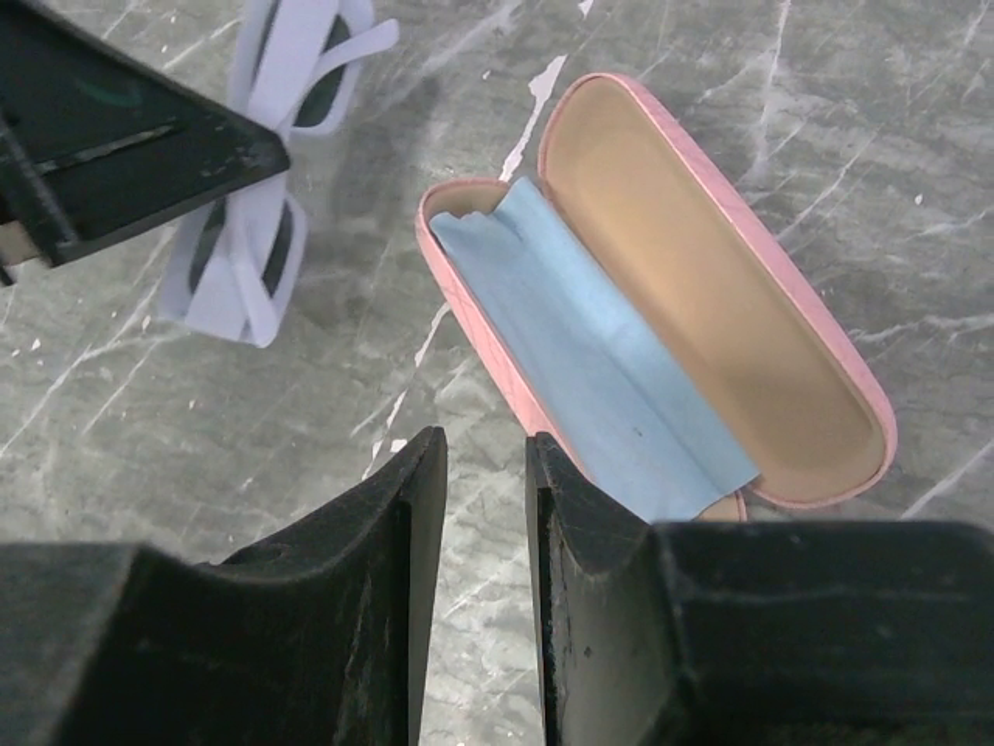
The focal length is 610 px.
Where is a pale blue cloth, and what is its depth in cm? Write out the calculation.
Location: (646, 435)
Endpoints: (479, 213), (702, 510)
Span in the image = √((702 − 479)² + (510 − 213)²) = 371 px
Physical span ≈ 13.2 cm
Distance = focal length × physical span ÷ span in the image = 610 × 13.2 ÷ 371 = 21.7 cm
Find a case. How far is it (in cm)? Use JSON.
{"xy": [671, 232], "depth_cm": 21.7}
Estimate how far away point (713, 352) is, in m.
0.227
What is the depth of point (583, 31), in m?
0.254
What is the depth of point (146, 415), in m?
0.285
